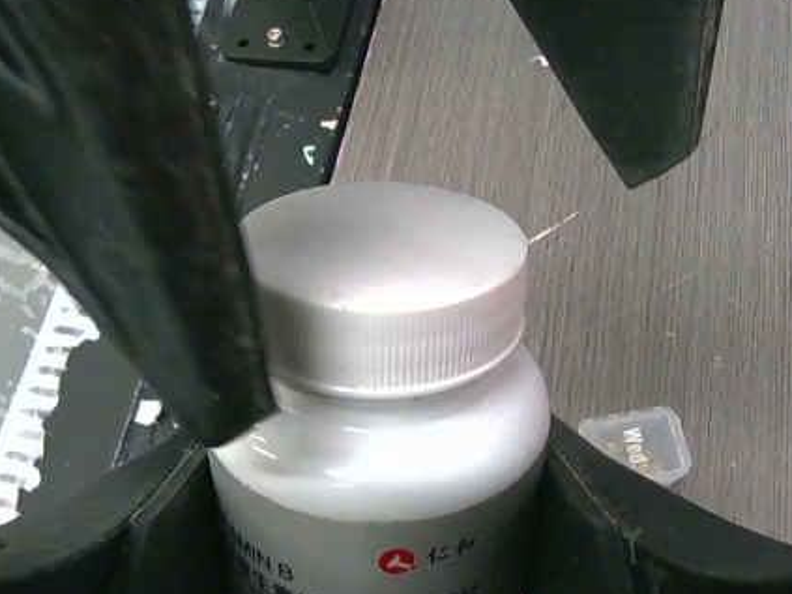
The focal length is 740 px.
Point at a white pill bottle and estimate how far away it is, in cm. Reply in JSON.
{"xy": [375, 503], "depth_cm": 8.9}
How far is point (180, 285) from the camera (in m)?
0.062
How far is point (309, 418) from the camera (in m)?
0.090
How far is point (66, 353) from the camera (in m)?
0.366
